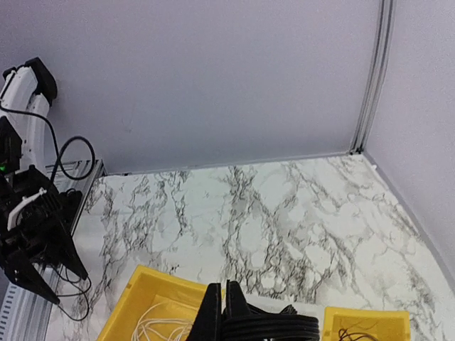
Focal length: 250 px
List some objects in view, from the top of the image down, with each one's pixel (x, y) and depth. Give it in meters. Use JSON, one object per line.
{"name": "yellow plastic bin", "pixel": [146, 288], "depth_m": 0.297}
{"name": "yellow plastic bin", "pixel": [381, 325], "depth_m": 0.214}
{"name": "white cable", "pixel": [143, 326], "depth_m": 0.283}

